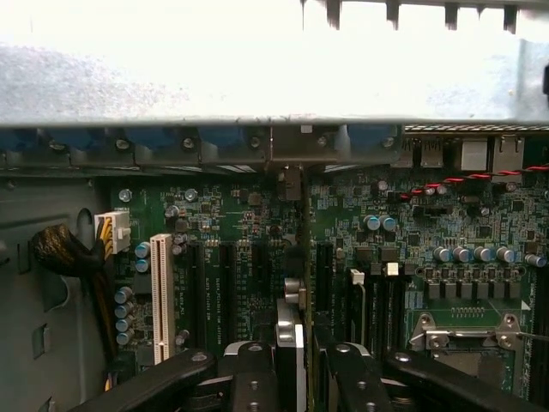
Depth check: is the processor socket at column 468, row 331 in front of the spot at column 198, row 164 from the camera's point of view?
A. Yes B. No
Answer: B.
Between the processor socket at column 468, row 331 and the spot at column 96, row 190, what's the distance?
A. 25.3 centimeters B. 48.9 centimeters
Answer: A.
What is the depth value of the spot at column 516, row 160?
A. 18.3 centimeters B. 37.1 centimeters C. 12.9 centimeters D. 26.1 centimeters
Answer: A.
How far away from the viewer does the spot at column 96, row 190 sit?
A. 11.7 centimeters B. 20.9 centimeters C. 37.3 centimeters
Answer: B.
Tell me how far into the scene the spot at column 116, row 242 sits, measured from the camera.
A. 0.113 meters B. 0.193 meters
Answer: B.
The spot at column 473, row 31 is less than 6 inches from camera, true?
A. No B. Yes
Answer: A.
